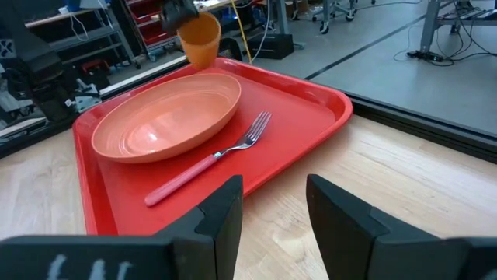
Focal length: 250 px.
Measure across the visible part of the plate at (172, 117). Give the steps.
Actual size ≈ 23.7 cm
Opposite edges: (96, 151), (240, 87)
Apparent size = √((240 − 96)² + (151 − 87)²) = 158 px
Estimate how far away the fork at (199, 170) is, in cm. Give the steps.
Actual size ≈ 18.7 cm
Opposite edges: (149, 206), (269, 120)
Apparent size = √((269 − 149)² + (206 − 120)²) = 148 px
Depth = focal length × actual size ÷ apparent size = 250 × 18.7 ÷ 148 = 31.6 cm
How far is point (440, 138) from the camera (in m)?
0.267
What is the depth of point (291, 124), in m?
0.355
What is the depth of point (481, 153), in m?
0.241
